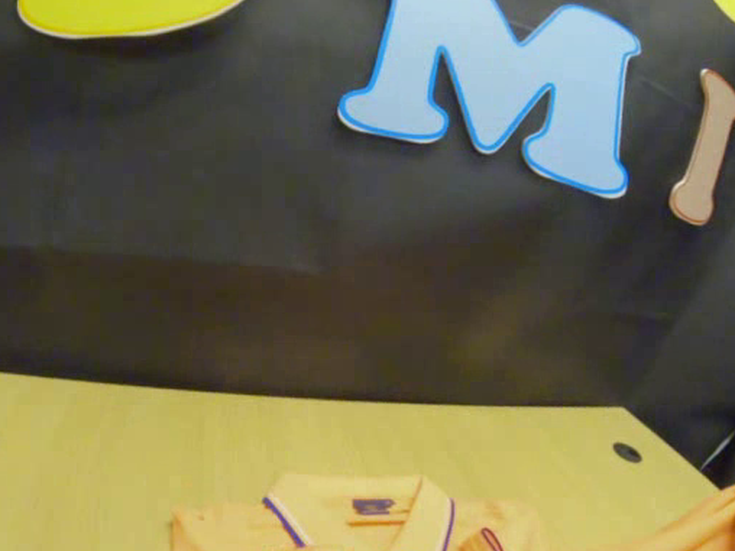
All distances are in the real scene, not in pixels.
**The spot at (294,271) and the spot at (71,287): distance? Use a full sentence.**
The spot at (294,271) and the spot at (71,287) sit about 27.0 cm from each other.

**Compared to the spot at (71,287), how much farther from the lens is the spot at (339,407)? Use a full sentence.**
Along the depth axis, the spot at (339,407) lies beyond the spot at (71,287) by 10.1 cm.

**How far away from the viewer does the spot at (420,313) sit? Use a full sentence.**
The camera is separated from the spot at (420,313) by 59.6 cm.

**Give the depth of the spot at (680,353) relative to the camera. Use a full sentence.**
The depth at the spot at (680,353) is 74.5 cm.

**i need the depth for the spot at (294,271)
Use a full sentence.**
From the lens, the spot at (294,271) is about 53.8 cm away.

**Please tell me the depth of the spot at (410,269) as seen from the camera. Use a full sentence.**
The camera sees the spot at (410,269) at a depth of 57.5 cm.

